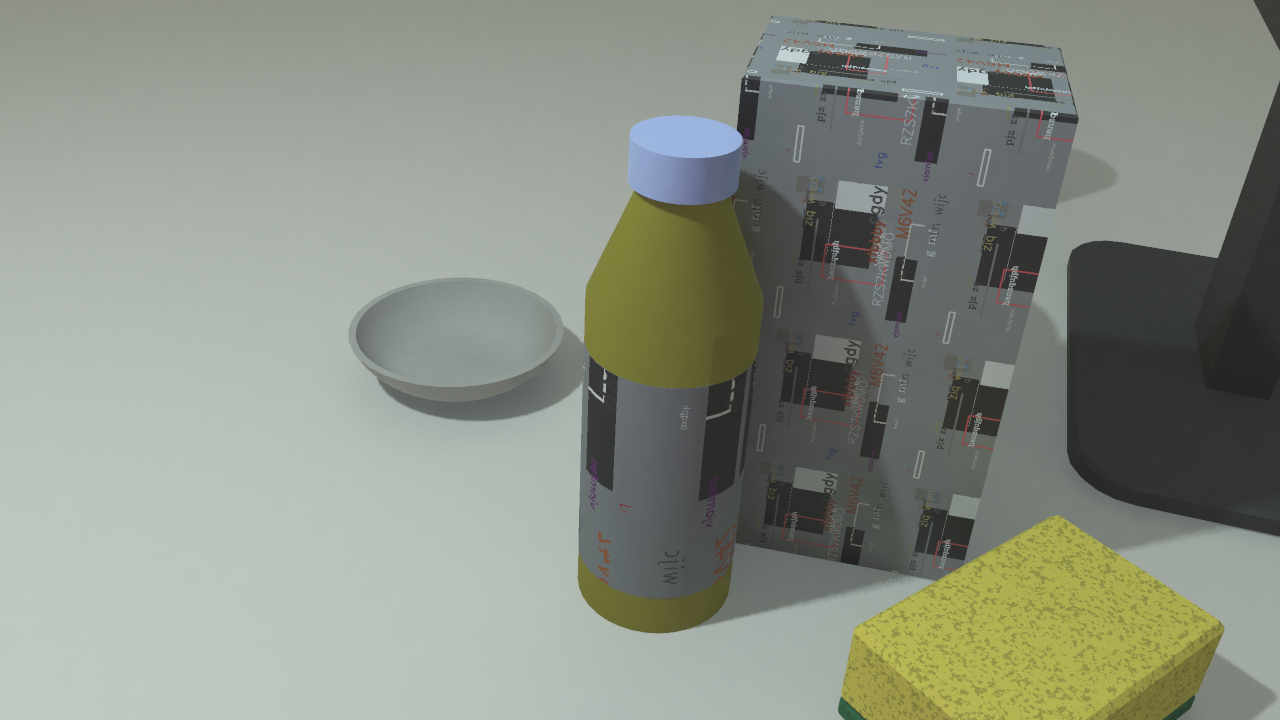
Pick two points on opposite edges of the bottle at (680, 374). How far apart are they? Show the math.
Physical span: about 4.9 cm
Opposite edges: (583, 371), (754, 377)
Span in the image = sqrt((754 - 583)^2 + (377 - 371)^2) = 171 px
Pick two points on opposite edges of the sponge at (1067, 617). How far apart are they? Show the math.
Physical span: about 10.0 cm
Opposite edges: (872, 617), (1214, 617)
Span in the image = 1214 - 872 = 342 px
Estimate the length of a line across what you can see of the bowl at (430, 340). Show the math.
Physical span: about 8.5 cm
Opposite edges: (349, 340), (560, 340)
Span in the image = 560 - 349 = 211 px
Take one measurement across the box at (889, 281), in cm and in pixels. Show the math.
Physical span: about 17.6 cm
Opposite edges: (858, 565), (917, 31)
Span in the image = sqrt((917 - 858)^2 + (565 - 31)^2) = 537 px
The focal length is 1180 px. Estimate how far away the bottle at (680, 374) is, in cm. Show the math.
Depth = focal length * physical span / span in the image = 1180 * 4.9 / 171 = 33.8 cm
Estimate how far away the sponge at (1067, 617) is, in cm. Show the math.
Depth = focal length * physical span / span in the image = 1180 * 10.0 / 342 = 34.5 cm
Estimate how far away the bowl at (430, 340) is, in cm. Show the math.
Depth = focal length * physical span / span in the image = 1180 * 8.5 / 211 = 47.5 cm
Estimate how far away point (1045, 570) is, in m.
0.355
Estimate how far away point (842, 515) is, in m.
0.395
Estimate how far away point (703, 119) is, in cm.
32.3
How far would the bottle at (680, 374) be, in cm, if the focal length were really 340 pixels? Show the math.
Depth = focal length * physical span / span in the image = 340 * 4.9 / 171 = 9.7 cm
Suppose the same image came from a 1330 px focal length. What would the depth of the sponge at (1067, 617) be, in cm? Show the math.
Depth = focal length * physical span / span in the image = 1330 * 10.0 / 342 = 38.9 cm
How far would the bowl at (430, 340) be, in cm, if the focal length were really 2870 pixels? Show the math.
Depth = focal length * physical span / span in the image = 2870 * 8.5 / 211 = 115.6 cm
